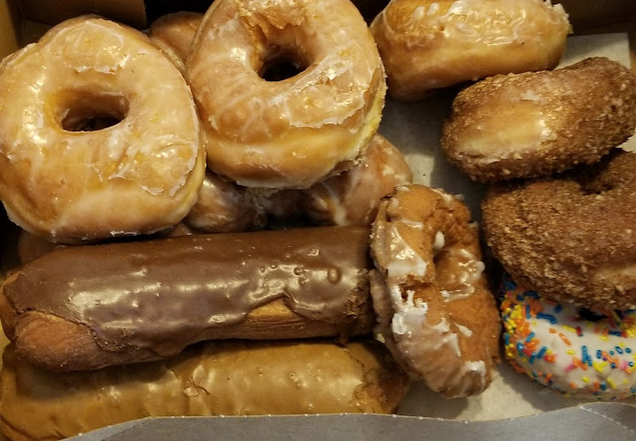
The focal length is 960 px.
Need depth of the glazed donut at [435, 291] from the camera. Answer in centimeters. Just the number. Answer: 38.5
Give me the direct distance from the glazed donut at [435, 291] to pixel [208, 194]. Answer in centimeters. Just the number. Answer: 10.6
From this vantage point, how far off is pixel [101, 348] (centimeters)? Just the number. Answer: 37.5
